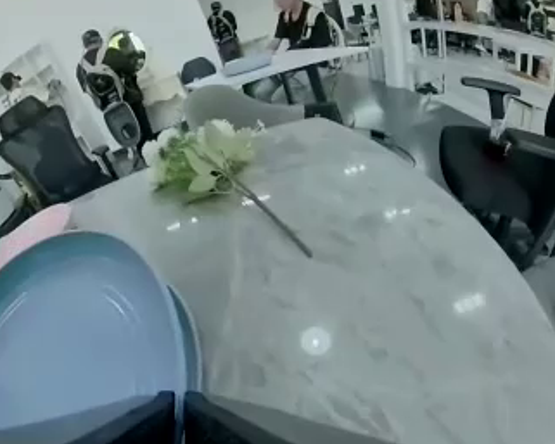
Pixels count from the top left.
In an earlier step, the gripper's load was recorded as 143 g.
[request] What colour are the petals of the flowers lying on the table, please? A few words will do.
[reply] White or cream
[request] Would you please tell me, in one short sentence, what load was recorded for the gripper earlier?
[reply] The gripper's recorded load was 143 g.
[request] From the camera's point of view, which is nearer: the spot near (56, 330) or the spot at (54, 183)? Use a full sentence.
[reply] Of the spot near (56, 330) and the spot at (54, 183), the camera is closer to the spot near (56, 330).
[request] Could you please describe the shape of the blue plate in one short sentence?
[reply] The blue plate is round with a raised rim.
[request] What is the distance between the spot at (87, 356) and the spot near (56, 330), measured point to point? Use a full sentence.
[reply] Measured point to point, the spot at (87, 356) and the spot near (56, 330) are 3.5 cm apart.
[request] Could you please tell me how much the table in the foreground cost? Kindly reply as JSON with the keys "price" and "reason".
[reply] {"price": null, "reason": "The price of the table can't be told from the photo."}
